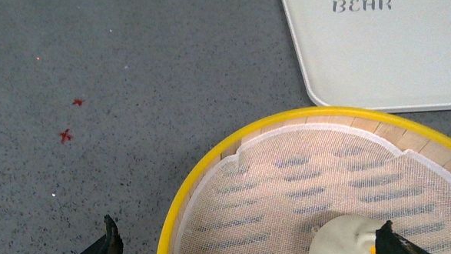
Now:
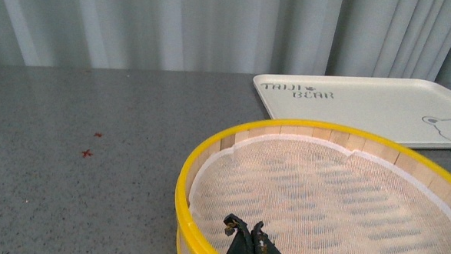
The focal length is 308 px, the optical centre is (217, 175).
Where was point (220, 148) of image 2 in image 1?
[221, 158]
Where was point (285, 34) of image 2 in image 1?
out of view
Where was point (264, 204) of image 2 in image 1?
[272, 242]
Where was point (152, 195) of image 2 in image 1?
[143, 204]
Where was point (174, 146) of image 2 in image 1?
[170, 118]
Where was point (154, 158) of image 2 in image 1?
[146, 141]
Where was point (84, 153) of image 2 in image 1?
[62, 136]
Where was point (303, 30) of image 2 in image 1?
out of view
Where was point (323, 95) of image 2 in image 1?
[377, 4]
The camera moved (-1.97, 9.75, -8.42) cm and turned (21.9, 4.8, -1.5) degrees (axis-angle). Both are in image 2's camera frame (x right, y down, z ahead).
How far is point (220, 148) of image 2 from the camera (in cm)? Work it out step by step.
In image 1: (221, 158)
Lens distortion: small
With the camera's turn undone = (221, 158) rotated by (-21.9, -4.8, 1.5) degrees = (193, 279)
Shift in y = 279 - 148 = 131 px
Pixels from centre = 279 - 175 = 104 px
Depth = (focal length · move down - pixels from centre · move ahead) / shift = (308 · 9.75 - 104 · (-8.42)) / 131 = (3003 - (-875.68)) / 131 = 3878.68 / 131 = 29.6 cm
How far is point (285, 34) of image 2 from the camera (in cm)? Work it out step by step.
In image 1: out of view, so can't triangulate
Depth ≈ 65.0 cm
